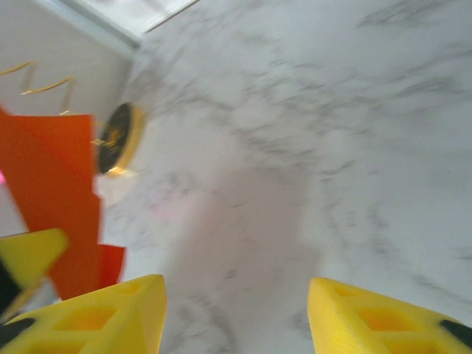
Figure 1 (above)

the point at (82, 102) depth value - 671 mm
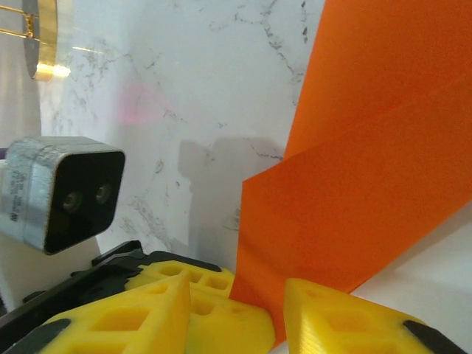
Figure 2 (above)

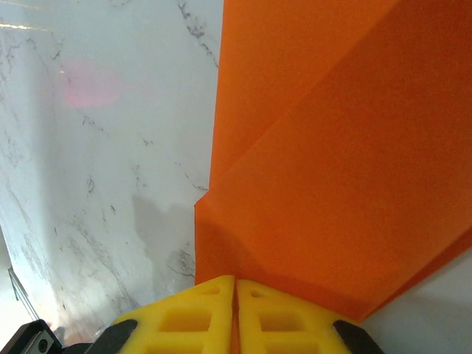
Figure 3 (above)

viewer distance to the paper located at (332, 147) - 58 mm
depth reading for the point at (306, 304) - 72 mm
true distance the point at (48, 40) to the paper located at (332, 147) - 170 mm
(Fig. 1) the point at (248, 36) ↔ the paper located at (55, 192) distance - 309 mm
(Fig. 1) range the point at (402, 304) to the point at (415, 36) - 240 mm
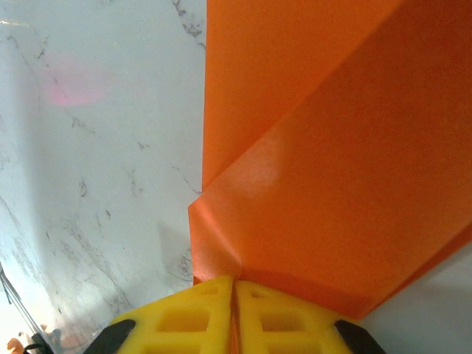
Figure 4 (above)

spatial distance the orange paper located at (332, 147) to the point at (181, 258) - 76 mm
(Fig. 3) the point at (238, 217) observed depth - 81 mm
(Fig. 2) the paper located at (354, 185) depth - 92 mm
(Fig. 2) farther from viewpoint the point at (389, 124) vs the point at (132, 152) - The point at (132, 152)
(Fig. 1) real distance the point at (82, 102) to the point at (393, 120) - 669 mm
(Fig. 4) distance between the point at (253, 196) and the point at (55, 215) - 191 mm
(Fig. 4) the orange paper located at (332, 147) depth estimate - 57 mm
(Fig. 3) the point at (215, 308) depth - 70 mm
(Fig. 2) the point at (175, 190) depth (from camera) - 190 mm
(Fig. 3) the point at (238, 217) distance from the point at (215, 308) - 24 mm
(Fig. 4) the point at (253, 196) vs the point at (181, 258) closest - The point at (253, 196)
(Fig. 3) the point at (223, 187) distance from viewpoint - 82 mm
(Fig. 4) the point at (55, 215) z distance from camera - 207 mm
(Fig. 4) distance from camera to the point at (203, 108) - 81 mm
